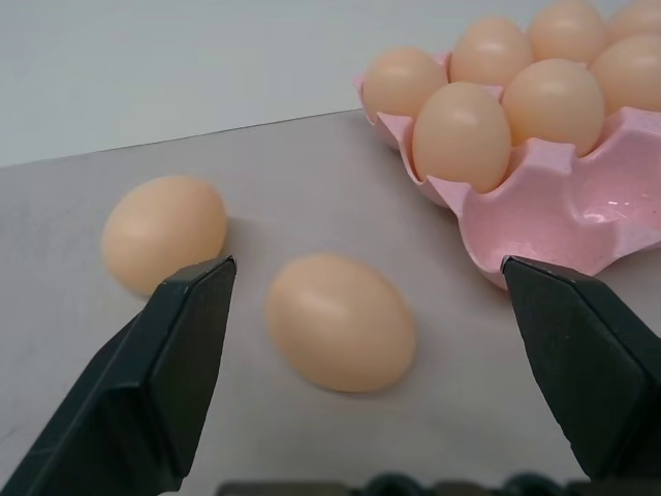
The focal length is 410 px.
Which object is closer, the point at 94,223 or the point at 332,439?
the point at 332,439

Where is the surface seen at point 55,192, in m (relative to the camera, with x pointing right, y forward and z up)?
(-0.131, 0.193, 0.027)

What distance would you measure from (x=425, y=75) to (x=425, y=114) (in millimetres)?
26

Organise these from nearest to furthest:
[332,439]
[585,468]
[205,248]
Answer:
[585,468]
[332,439]
[205,248]

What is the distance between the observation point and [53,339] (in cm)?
14.5

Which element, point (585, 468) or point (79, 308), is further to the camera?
point (79, 308)

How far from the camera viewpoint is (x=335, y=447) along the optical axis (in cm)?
11.8

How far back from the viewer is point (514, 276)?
3.86 inches

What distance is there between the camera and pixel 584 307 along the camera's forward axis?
2.82 inches

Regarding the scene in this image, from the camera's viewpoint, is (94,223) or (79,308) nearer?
(79,308)

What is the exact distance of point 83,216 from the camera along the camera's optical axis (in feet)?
0.603

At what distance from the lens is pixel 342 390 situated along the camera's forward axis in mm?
127

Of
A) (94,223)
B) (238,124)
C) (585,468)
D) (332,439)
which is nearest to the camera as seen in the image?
(585,468)

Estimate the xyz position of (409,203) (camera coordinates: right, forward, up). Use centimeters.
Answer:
(3.7, 18.8, 2.2)

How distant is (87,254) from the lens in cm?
17.0

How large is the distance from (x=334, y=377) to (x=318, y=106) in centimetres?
16.7

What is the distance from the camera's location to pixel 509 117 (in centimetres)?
16.9

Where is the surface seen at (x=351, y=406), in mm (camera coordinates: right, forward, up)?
(7, 127, -49)

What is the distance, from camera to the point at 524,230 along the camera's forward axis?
0.159 metres

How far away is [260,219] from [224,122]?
7.8 centimetres

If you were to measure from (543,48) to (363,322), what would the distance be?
18.4 centimetres

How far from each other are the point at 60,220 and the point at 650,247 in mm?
232
